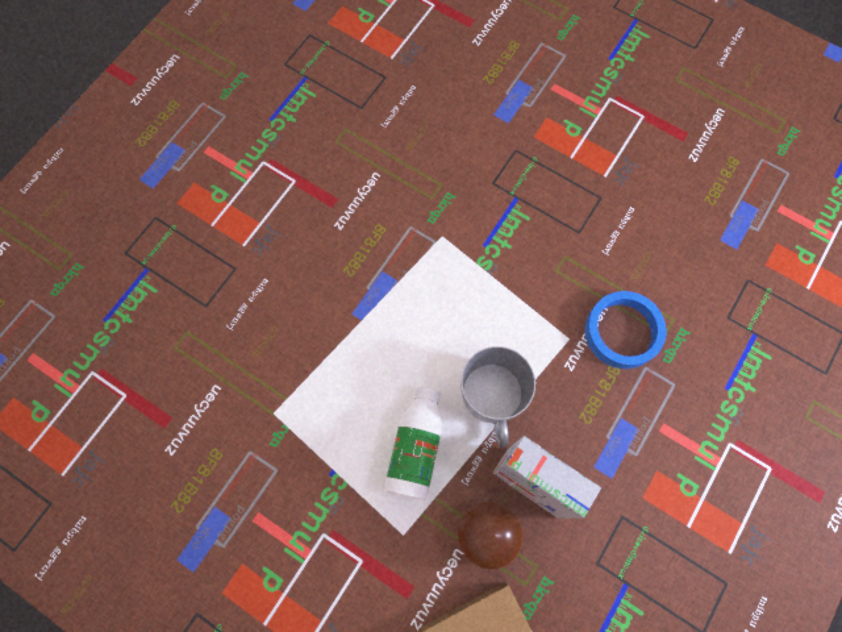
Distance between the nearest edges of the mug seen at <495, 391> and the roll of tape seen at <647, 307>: 102 millimetres
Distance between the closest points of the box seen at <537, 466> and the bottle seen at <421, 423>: 71 millimetres
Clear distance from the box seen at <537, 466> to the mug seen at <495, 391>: 5 millimetres
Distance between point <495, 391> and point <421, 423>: 112 millimetres
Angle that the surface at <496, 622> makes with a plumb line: 90 deg
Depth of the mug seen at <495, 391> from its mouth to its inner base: 65 millimetres
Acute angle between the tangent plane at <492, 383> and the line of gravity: 90 deg
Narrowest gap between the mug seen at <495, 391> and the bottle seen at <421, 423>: 25 millimetres
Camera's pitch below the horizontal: 73 deg
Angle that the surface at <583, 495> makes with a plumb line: 90 deg
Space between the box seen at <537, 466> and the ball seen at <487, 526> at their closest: 27 millimetres
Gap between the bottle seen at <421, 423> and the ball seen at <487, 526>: 45 millimetres
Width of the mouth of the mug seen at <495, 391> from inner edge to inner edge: 83 millimetres
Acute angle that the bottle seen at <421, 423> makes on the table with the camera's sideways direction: 77 deg
